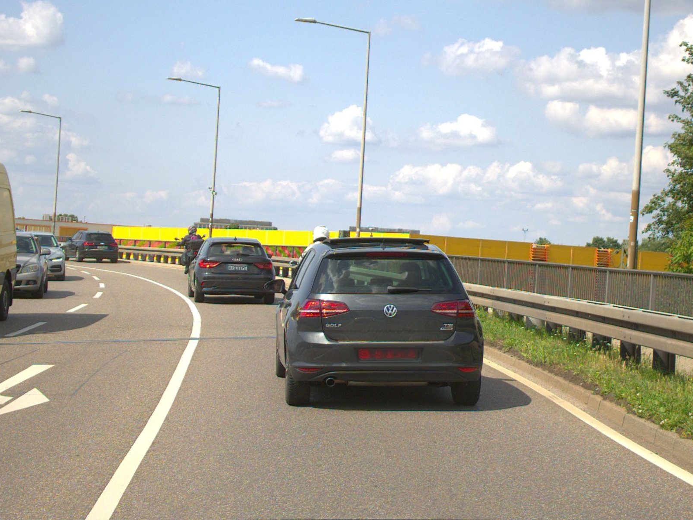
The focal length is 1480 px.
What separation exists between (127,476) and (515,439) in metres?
3.42

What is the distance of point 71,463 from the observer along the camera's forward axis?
985 cm

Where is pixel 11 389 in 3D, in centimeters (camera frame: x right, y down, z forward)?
(-321, 123, 1426)

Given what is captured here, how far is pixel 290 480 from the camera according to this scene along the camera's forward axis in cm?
933

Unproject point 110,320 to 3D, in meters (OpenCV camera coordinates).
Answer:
(-3.92, 1.00, 24.65)

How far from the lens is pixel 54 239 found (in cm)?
3458

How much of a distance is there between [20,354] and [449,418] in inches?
296

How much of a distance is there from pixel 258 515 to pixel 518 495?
164 cm

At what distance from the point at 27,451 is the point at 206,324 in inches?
532

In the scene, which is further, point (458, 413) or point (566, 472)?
point (458, 413)

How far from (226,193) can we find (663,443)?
200 feet

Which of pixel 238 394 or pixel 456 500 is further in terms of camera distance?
pixel 238 394

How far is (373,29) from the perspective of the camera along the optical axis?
2011 inches

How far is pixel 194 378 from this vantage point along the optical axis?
15493 mm

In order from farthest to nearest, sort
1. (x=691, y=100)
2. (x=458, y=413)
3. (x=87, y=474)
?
1. (x=691, y=100)
2. (x=458, y=413)
3. (x=87, y=474)

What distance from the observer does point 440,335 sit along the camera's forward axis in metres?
12.1

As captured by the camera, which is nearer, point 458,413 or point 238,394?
point 458,413

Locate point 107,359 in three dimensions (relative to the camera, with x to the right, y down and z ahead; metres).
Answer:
(-2.81, 1.16, 17.50)

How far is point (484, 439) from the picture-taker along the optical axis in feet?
37.1

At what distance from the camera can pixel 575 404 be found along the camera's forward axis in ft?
44.4

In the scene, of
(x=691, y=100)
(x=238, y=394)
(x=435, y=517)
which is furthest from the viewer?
(x=691, y=100)

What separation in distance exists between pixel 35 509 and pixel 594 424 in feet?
17.5

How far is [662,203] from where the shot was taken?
28197mm
